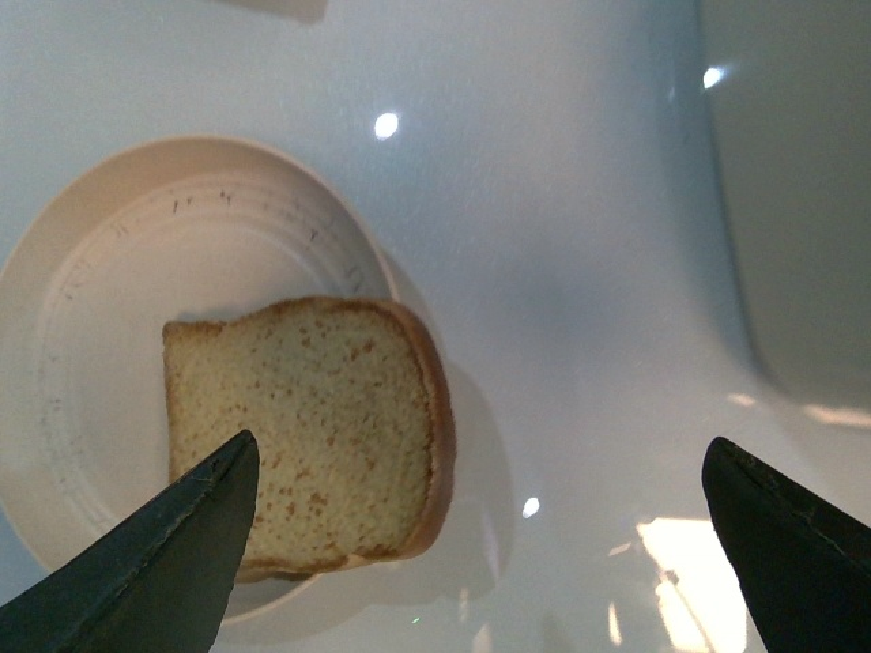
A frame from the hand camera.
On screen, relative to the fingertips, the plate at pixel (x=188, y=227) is higher.
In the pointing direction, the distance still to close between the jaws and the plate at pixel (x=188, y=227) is 19.2 cm.
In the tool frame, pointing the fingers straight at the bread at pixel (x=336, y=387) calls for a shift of 4.6 cm left and 5.4 cm down.
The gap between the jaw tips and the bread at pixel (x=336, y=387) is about 11.9 cm.
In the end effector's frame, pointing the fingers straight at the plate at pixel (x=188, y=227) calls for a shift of 13.6 cm left and 2.3 cm down.
